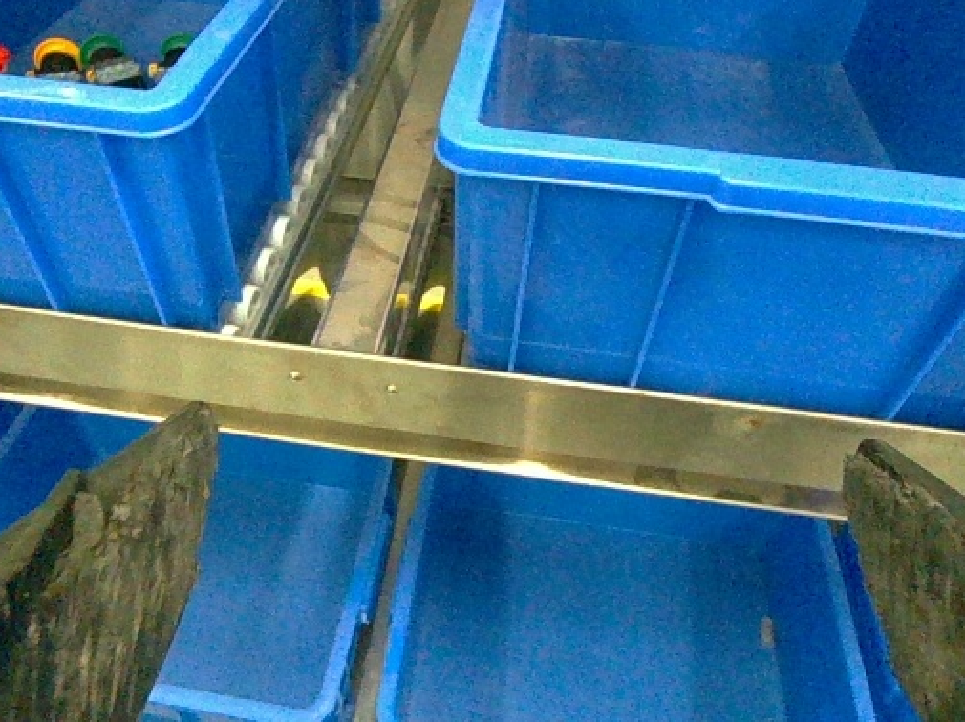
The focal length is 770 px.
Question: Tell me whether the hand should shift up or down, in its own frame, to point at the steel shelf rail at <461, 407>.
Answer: Down.

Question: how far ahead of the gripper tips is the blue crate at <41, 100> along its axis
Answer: 24.3 cm.

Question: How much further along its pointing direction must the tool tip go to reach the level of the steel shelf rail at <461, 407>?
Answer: 22.5 cm.

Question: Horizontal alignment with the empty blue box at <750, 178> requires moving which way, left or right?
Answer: Right.

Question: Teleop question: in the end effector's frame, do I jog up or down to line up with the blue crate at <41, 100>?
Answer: Down.

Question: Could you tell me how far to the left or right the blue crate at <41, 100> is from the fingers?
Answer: Left: 18.9 cm.

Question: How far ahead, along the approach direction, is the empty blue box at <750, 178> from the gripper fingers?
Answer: 20.3 cm.

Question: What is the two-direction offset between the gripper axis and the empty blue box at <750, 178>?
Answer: Right: 10.7 cm, down: 4.9 cm.

